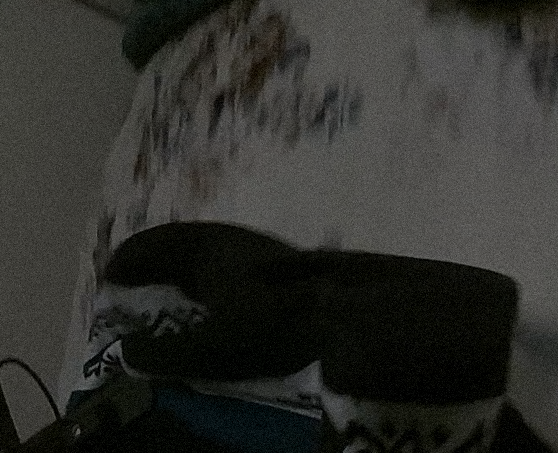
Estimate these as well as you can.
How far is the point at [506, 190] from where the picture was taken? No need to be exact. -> 263 mm.
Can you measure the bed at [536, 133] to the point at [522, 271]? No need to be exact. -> 78 mm.
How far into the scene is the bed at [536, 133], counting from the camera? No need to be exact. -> 256 mm.
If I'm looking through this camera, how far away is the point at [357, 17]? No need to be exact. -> 457 mm.
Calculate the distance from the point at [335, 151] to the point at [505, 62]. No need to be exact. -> 157 mm.
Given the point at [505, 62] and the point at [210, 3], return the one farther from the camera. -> The point at [210, 3].
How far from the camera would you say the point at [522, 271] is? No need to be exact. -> 237 mm.
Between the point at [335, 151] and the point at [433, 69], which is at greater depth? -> The point at [335, 151].
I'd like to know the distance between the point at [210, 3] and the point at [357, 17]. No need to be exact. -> 419 mm.
